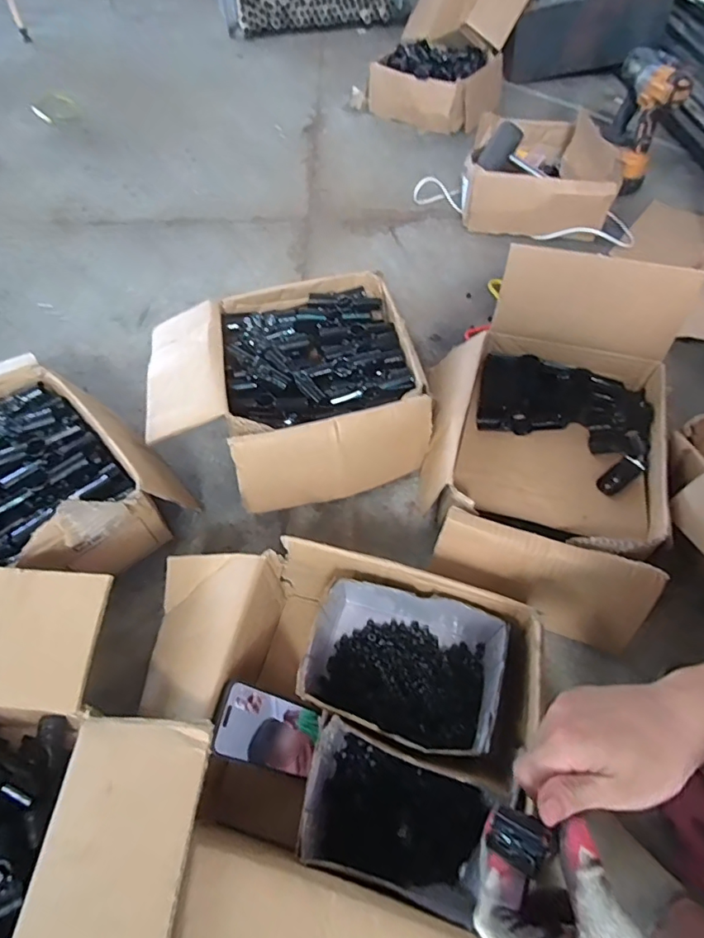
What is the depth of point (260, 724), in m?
0.526
